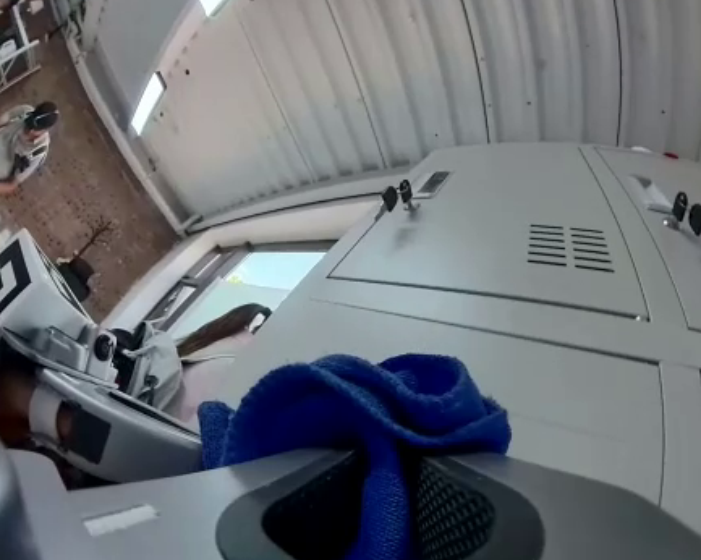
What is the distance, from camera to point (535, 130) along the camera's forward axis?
3.413ft

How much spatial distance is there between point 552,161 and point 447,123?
1311 millimetres

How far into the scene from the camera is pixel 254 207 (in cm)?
259.5

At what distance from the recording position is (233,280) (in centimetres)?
250.1

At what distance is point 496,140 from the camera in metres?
1.206

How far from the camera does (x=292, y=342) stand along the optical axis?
190mm

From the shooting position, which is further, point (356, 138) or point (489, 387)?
point (356, 138)

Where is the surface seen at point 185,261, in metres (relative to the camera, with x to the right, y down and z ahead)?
(-2.293, -0.303, 3.167)

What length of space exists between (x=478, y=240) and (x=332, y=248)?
0.523 ft

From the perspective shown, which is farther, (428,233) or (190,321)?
(190,321)

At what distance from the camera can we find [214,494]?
0.144 feet

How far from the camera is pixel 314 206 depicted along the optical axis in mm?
2018

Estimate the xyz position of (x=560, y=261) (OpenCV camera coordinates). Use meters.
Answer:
(0.155, -0.019, 0.144)

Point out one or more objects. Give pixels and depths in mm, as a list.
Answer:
- cloth (360, 423): 86 mm

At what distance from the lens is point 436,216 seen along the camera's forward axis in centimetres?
25.9

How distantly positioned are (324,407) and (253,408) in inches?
1.17

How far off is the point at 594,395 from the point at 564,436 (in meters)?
0.027

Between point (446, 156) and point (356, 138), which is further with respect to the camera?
point (356, 138)
